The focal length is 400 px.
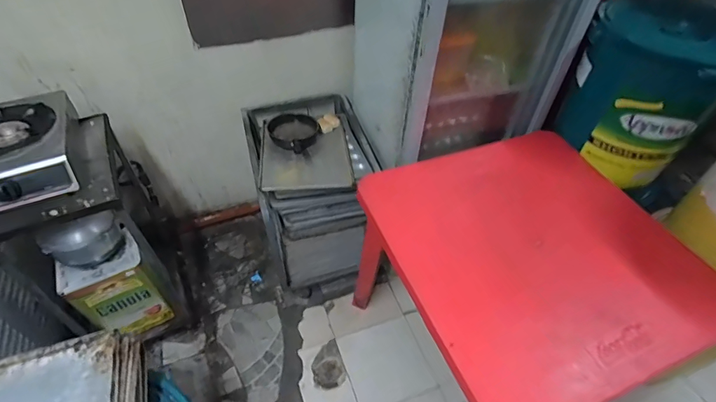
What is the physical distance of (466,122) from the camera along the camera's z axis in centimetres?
142.9

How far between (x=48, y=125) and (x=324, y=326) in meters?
1.095

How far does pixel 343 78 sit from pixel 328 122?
193 mm

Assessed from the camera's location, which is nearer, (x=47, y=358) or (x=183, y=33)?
(x=47, y=358)

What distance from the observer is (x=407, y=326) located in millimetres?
1576

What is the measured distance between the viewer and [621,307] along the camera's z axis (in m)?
0.923

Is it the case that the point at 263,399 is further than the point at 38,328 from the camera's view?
Yes

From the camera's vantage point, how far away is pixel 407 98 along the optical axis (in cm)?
117.3

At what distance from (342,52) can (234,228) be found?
0.962 m

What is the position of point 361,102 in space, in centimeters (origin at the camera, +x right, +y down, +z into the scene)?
(1.2, -38.3, 155.2)

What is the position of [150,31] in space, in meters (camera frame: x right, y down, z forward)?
(-0.683, -0.561, 1.316)

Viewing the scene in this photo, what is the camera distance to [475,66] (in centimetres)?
130.1

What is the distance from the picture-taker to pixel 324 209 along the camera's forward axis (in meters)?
1.423

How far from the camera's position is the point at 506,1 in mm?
1145

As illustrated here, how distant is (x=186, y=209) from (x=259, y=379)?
0.827 metres

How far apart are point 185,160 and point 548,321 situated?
4.787 ft

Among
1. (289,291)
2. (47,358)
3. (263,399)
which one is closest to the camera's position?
(47,358)

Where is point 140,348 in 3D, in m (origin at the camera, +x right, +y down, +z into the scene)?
(-0.484, 0.328, 0.888)

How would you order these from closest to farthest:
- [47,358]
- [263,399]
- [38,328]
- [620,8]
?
[47,358] → [620,8] → [38,328] → [263,399]

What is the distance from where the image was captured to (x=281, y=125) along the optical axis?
1.535 meters

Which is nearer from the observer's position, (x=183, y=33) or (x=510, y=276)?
(x=510, y=276)

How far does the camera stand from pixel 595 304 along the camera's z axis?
0.936m

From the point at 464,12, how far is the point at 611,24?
1.304 feet
